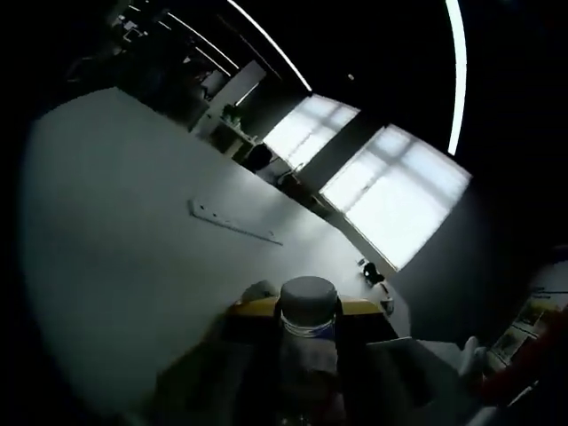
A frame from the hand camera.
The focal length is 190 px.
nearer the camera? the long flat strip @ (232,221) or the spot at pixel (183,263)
spot at pixel (183,263)

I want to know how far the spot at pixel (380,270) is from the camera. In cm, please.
222.2

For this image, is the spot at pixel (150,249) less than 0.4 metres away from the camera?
yes

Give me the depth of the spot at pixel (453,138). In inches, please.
61.7

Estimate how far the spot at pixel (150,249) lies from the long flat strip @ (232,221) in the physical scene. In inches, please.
9.5

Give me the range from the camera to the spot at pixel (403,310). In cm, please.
113.3

